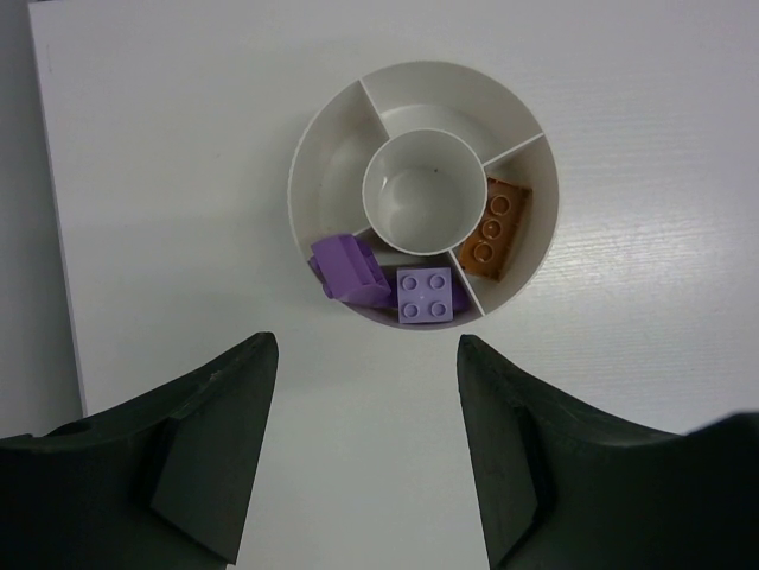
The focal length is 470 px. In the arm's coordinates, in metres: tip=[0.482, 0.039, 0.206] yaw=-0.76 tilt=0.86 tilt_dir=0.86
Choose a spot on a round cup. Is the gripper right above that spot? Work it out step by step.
Round cup: at (425, 184)
Going straight down, the gripper lands at: (383, 315)
Offset right in the image: about 0.025 m
Offset up in the image: about 0.085 m
Image right, in the arm's axes = (cos(yaw), sin(yaw)) = (cos(-0.76), sin(-0.76)) = (0.725, -0.689)
Image up, in the arm's axes = (-sin(yaw), cos(yaw)) = (0.689, 0.725)
Move = offset right * image right + offset up * image up = 0.025 * (0.725, -0.689) + 0.085 * (0.689, 0.725) = (0.077, 0.044) m
New position = tip + move = (0.482, 0.039) + (0.077, 0.044) = (0.559, 0.083) m
Distance to move = sqrt(0.077^2 + 0.044^2) = 0.089 m
Lined up (within 0.02 m)? 0.089 >= 0.02, so no
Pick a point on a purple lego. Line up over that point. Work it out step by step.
Purple lego: at (425, 297)
Going straight down, the gripper lands at: (383, 315)
Offset right in the image: about 0.024 m
Offset up in the image: about 0.010 m
Image right, in the arm's axes = (cos(yaw), sin(yaw)) = (cos(-0.76), sin(-0.76)) = (0.725, -0.689)
Image up, in the arm's axes = (-sin(yaw), cos(yaw)) = (0.689, 0.725)
Move = offset right * image right + offset up * image up = 0.024 * (0.725, -0.689) + 0.010 * (0.689, 0.725) = (0.024, -0.009) m
New position = tip + move = (0.482, 0.039) + (0.024, -0.009) = (0.506, 0.030) m
Distance to move = sqrt(0.024^2 + (-0.009)^2) = 0.026 m
Lined up before the move (within 0.02 m)? 0.026 >= 0.02, so no
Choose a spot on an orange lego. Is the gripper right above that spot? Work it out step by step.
Orange lego: at (483, 255)
Going straight down, the gripper lands at: (383, 315)
Offset right in the image: about 0.063 m
Offset up in the image: about 0.035 m
Image right, in the arm's axes = (cos(yaw), sin(yaw)) = (cos(-0.76), sin(-0.76)) = (0.725, -0.689)
Image up, in the arm's axes = (-sin(yaw), cos(yaw)) = (0.689, 0.725)
Move = offset right * image right + offset up * image up = 0.063 * (0.725, -0.689) + 0.035 * (0.689, 0.725) = (0.070, -0.018) m
New position = tip + move = (0.482, 0.039) + (0.070, -0.018) = (0.552, 0.021) m
Distance to move = sqrt(0.070^2 + (-0.018)^2) = 0.072 m
Lined up (within 0.02 m)? 0.072 >= 0.02, so no
